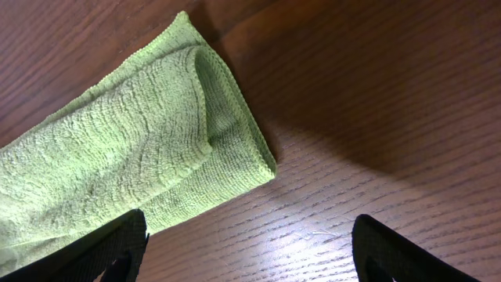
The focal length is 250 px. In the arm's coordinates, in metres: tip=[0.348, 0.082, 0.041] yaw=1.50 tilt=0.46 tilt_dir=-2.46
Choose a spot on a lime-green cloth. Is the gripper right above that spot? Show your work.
Lime-green cloth: pixel (152, 146)
Where the gripper would land: (278, 193)
Gap right in the picture ≈ -0.070 m
Gap up in the picture ≈ 0.026 m
Picture right, in the arm's axes = (cos(yaw), sin(yaw)) = (cos(1.50), sin(1.50)) = (0.071, 0.997)
Picture up, in the arm's axes = (-sin(yaw), cos(yaw)) = (-0.997, 0.071)
Move = gap right × picture right + gap up × picture up = -0.070 × (0.071, 0.997) + 0.026 × (-0.997, 0.071) = (-0.031, -0.068) m
Goal = tip + move = (0.348, 0.082) + (-0.031, -0.068) = (0.317, 0.014) m
Length of the move = √((-0.031)² + (-0.068)²) = 0.075 m
Lined up (within 0.02 m)? 0.075 ≥ 0.02, so no
